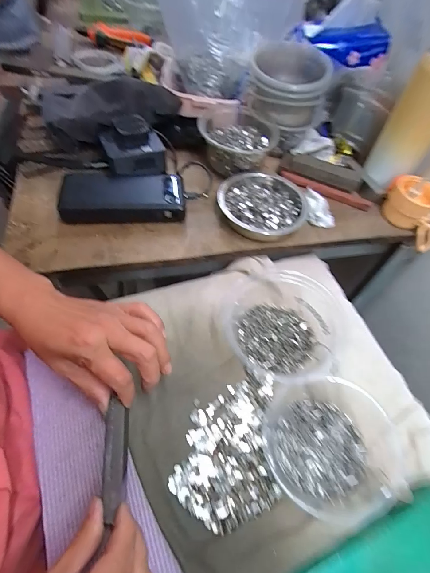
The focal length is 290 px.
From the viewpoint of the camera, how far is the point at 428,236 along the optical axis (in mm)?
432

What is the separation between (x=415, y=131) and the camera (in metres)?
0.401

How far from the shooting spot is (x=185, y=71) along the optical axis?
564 mm

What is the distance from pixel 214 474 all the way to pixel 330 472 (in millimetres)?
110

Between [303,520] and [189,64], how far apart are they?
0.663m

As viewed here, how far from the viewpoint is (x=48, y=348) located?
24.0cm

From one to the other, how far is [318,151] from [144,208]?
0.960ft

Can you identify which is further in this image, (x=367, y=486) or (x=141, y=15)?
(x=141, y=15)

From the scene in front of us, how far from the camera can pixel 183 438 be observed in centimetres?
27.5

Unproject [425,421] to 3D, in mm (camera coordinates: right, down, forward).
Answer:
(244, 157, 301)

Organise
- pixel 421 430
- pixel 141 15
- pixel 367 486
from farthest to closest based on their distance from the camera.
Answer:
pixel 141 15 → pixel 421 430 → pixel 367 486

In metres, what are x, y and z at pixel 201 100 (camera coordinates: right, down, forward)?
(-0.017, -0.290, 0.507)

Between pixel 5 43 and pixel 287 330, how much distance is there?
1.073m

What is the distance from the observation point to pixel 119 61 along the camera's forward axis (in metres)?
0.671

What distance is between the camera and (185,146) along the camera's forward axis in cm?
52.1

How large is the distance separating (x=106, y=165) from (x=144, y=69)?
0.926 ft

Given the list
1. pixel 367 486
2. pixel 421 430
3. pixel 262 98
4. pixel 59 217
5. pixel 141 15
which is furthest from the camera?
pixel 141 15

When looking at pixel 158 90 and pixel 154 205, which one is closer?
pixel 154 205

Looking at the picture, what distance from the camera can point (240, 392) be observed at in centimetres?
30.5

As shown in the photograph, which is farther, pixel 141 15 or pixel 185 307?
pixel 141 15

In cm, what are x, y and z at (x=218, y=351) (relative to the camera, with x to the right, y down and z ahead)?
(0.6, 7.9, 33.4)

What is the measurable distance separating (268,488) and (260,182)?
1.329ft

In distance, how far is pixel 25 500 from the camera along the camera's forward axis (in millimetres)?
270
